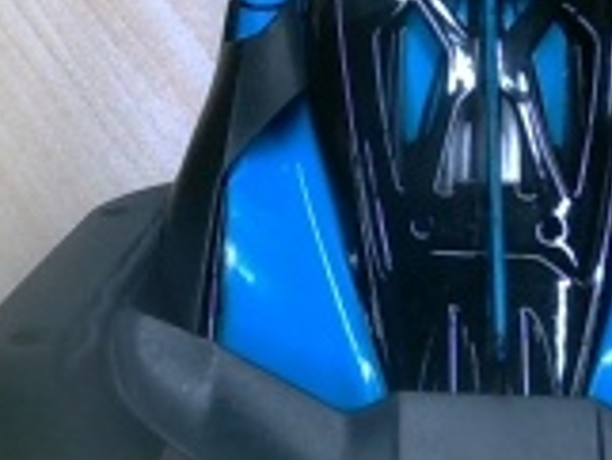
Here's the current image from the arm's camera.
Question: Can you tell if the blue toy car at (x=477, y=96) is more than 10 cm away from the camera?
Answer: no

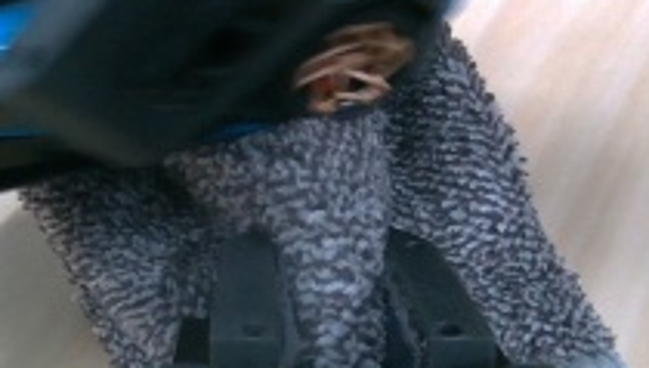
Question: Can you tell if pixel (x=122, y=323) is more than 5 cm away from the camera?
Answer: yes

